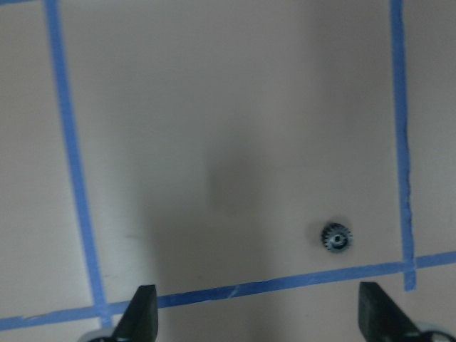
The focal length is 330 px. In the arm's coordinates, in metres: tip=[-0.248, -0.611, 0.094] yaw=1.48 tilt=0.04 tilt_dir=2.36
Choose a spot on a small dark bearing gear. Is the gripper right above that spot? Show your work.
Small dark bearing gear: at (336, 235)
Going straight down, the gripper lands at: (243, 236)
Error right in the image ~ 0.070 m
Error up in the image ~ -0.001 m
Image right, in the arm's axes = (cos(yaw), sin(yaw)) = (cos(1.48), sin(1.48)) = (0.091, 0.996)
Image up, in the arm's axes = (-sin(yaw), cos(yaw)) = (-0.996, 0.091)
Move = error right * image right + error up * image up = 0.070 * (0.091, 0.996) + (-0.001) * (-0.996, 0.091) = (0.007, 0.070) m
Target = tip + move = (-0.248, -0.611) + (0.007, 0.070) = (-0.241, -0.541) m
Distance to move = sqrt(0.007**2 + 0.070**2) = 0.070 m
Lined up (within 0.02 m)? 0.070 >= 0.02, so no
